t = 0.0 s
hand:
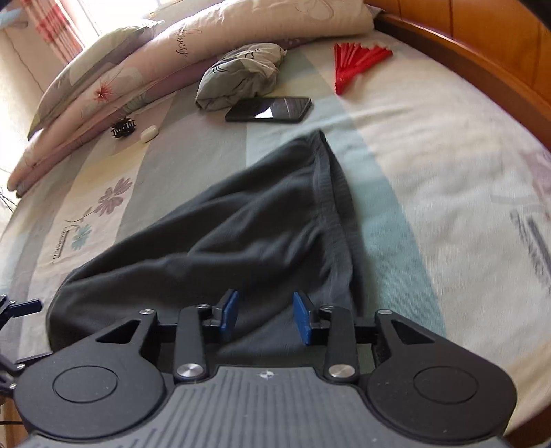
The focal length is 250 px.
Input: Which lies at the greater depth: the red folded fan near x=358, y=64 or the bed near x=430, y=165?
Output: the red folded fan
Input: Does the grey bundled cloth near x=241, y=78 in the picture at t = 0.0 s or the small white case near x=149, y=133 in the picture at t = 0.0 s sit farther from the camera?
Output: the small white case
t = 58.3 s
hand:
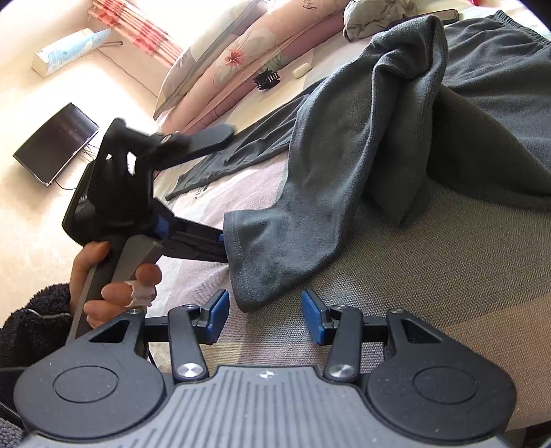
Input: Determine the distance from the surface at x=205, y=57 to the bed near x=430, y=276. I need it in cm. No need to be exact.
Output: 106 cm
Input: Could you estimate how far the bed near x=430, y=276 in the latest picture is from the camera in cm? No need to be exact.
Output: 11 cm
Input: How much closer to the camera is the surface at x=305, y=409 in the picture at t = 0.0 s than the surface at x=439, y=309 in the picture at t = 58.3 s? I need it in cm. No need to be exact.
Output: 6 cm
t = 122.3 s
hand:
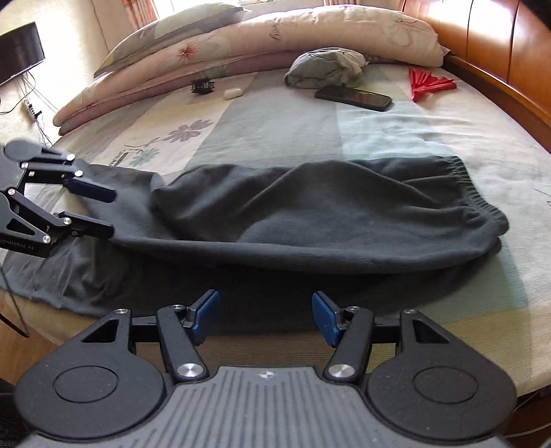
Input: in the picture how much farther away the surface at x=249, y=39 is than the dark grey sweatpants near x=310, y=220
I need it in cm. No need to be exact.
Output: 42 cm
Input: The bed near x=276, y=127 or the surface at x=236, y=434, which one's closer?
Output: the surface at x=236, y=434
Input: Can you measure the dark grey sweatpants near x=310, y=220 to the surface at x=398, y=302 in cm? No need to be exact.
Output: 11 cm
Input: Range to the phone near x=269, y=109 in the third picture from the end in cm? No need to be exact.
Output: 43 cm
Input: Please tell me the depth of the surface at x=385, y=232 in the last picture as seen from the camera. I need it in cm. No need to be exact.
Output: 22 cm
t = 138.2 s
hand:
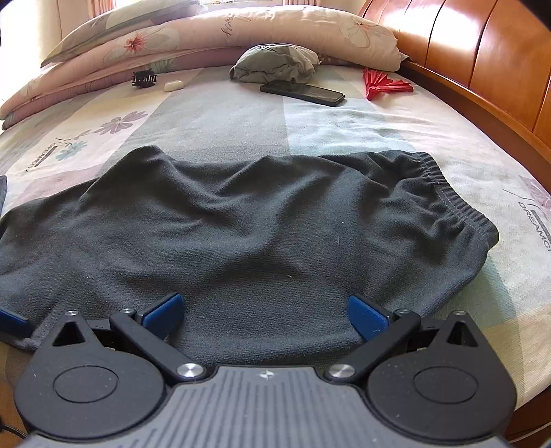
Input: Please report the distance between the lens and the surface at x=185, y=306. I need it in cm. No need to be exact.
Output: 15 cm
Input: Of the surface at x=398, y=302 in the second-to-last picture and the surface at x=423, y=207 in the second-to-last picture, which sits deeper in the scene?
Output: the surface at x=423, y=207 in the second-to-last picture
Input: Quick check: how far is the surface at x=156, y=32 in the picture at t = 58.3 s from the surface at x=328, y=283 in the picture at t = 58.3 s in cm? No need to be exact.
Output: 291 cm
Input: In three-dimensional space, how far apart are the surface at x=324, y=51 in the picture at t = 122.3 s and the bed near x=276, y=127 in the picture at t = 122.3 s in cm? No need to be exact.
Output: 33 cm
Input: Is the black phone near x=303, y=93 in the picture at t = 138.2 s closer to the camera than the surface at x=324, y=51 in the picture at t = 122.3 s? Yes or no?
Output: yes
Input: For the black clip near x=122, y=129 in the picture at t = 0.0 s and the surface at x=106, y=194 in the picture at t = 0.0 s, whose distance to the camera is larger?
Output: the black clip near x=122, y=129 in the picture at t = 0.0 s
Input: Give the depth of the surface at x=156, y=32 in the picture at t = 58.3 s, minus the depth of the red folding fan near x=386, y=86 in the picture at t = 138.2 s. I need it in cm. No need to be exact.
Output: 133 cm
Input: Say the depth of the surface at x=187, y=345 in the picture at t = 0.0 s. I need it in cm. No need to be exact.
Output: 7 cm
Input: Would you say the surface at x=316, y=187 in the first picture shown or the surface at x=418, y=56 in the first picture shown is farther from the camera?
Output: the surface at x=418, y=56 in the first picture shown
